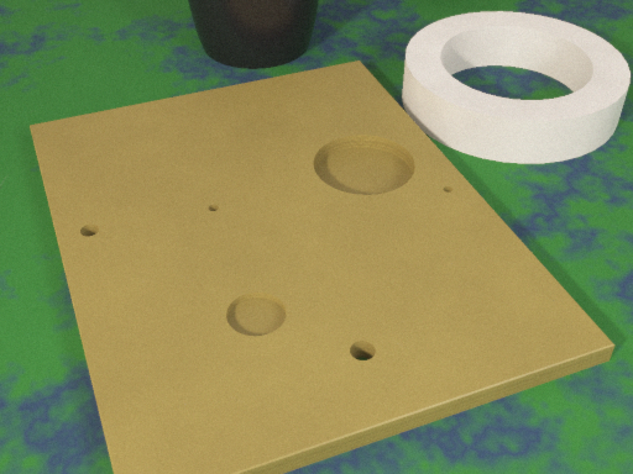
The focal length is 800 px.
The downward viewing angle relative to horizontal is 41 deg.
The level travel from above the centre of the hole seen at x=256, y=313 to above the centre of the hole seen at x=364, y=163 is 10.3 cm.
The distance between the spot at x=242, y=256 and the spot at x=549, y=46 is 22.2 cm.
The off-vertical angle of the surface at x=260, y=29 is 7 deg.
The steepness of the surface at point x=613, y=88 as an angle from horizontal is 0 deg.
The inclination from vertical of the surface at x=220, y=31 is 8 deg.
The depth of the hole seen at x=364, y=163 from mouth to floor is 0.7 cm.
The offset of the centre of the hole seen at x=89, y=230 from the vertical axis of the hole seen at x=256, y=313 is 8.5 cm.
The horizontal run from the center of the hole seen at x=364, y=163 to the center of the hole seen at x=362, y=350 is 11.1 cm.
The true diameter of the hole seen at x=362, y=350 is 0.9 cm.
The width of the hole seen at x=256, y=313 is 2.2 cm.
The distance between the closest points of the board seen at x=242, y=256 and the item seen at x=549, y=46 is 0.6 cm.
